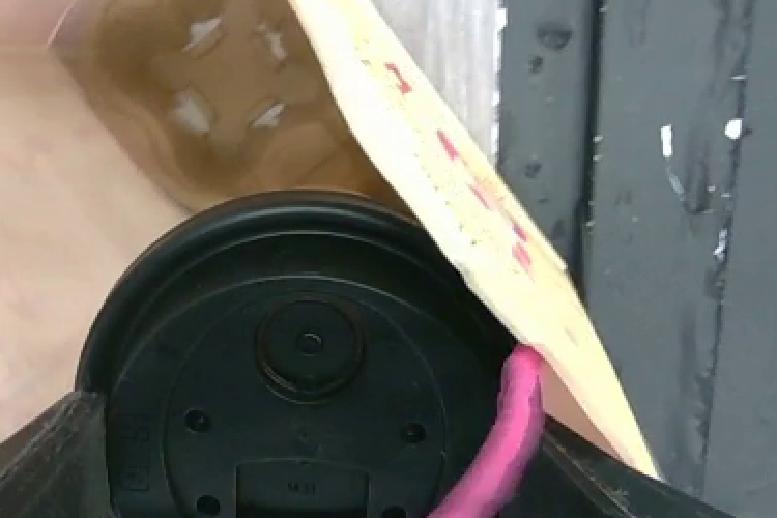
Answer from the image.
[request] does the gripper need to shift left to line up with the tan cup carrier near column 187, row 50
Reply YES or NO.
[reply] YES
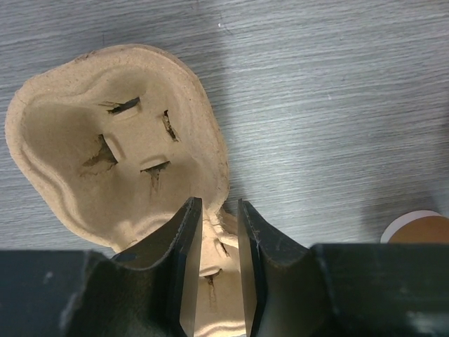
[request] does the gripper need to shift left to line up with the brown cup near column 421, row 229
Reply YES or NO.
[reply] NO
